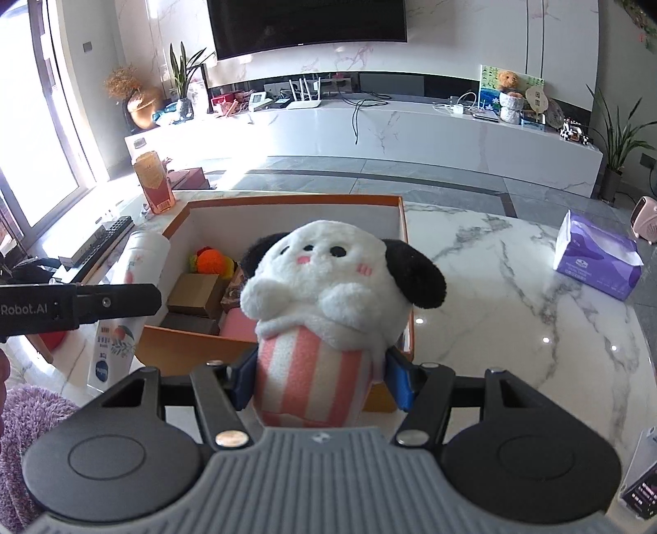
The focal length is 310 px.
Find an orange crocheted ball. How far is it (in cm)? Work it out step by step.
Position in the image: (210, 262)
Endpoints: (211, 274), (214, 249)
Apparent size = sqrt((214 - 211)^2 + (274 - 249)^2) = 25 px
True size: about 3.4 cm
Depth = focal length * true size / apparent size = 310 * 3.4 / 25 = 42.2 cm
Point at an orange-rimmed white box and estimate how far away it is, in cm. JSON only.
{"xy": [226, 225], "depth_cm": 41.5}
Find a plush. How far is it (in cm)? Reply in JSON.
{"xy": [329, 291], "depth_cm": 10.6}
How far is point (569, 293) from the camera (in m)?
0.352
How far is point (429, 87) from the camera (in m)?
1.514
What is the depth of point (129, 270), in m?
0.162
